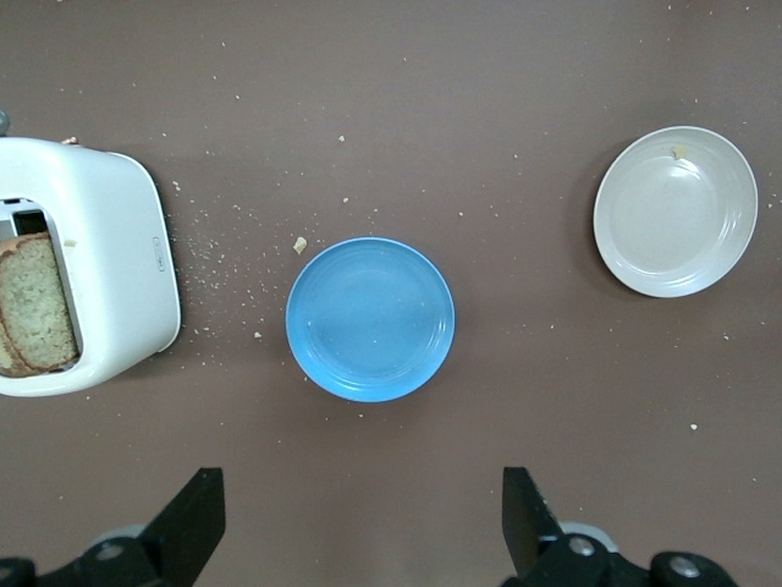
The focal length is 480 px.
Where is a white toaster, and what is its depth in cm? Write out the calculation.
Position in the image: (95, 201)
Edge pixels: (90, 149), (90, 385)
Apparent size = 385 − 149 = 236 px
Real size ≈ 21.9 cm
Depth = focal length × real size ÷ apparent size = 480 × 21.9 ÷ 236 = 44.5 cm
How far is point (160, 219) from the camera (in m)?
0.53
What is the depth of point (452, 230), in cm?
56.7
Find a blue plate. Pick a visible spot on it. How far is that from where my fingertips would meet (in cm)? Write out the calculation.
Where the fingertips would meet: at (365, 478), depth ≈ 16.4 cm
Blue plate: at (370, 318), depth ≈ 57.5 cm
Ahead = object depth − fingertip depth = 57.5 − 16.4 = 41.1 cm
Right of the fingertips ≈ -1.9 cm
Down from the fingertips ≈ -3.9 cm
Distance = √(ahead² + right² + down²) = √(41.1² + (-1.9)² + (-3.9)²) = 41.3 cm
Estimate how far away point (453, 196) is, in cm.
56.0
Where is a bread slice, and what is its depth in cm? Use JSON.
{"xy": [37, 329], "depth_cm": 40.4}
